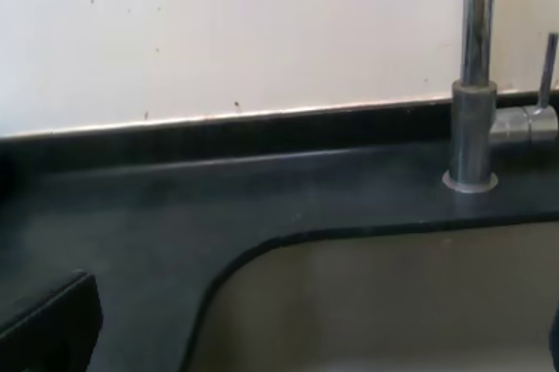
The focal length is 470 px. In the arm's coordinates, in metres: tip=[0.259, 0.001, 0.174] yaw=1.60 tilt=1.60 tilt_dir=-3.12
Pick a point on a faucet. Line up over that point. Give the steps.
Faucet: pixel (519, 125)
Where the gripper would land: below the picture
Offset right in the picture ~ 0.146 m
Offset up in the picture ~ 0.292 m
Picture right, in the arm's axes = (cos(yaw), sin(yaw)) = (cos(1.60), sin(1.60)) = (-0.029, 1.000)
Picture up, in the arm's axes = (-sin(yaw), cos(yaw)) = (-1.000, -0.029)
Move = offset right * picture right + offset up * picture up = 0.146 * (-0.029, 1.000) + 0.292 * (-1.000, -0.029) = (-0.296, 0.138) m
Goal = tip + move = (0.259, 0.001) + (-0.296, 0.138) = (-0.037, 0.139) m
Length of the move = sqrt((-0.296)**2 + 0.138**2) = 0.327 m
Lined up before the move (within 0.02 m)? 0.327 >= 0.02, so no
